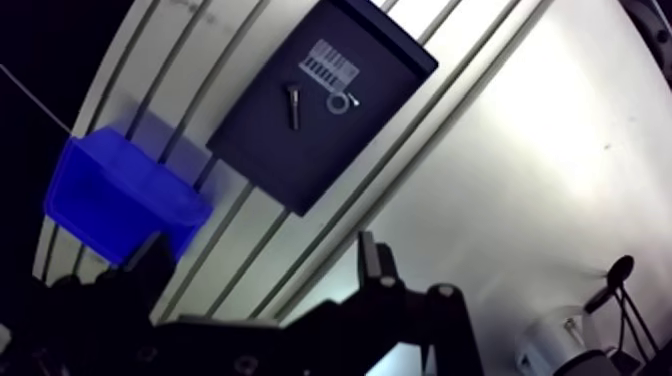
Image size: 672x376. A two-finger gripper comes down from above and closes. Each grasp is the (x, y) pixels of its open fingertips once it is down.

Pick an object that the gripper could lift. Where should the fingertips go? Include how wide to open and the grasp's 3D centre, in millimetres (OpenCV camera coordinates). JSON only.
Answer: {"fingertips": [[268, 102], [324, 96]], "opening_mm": 55, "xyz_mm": [-35, -98, 369]}

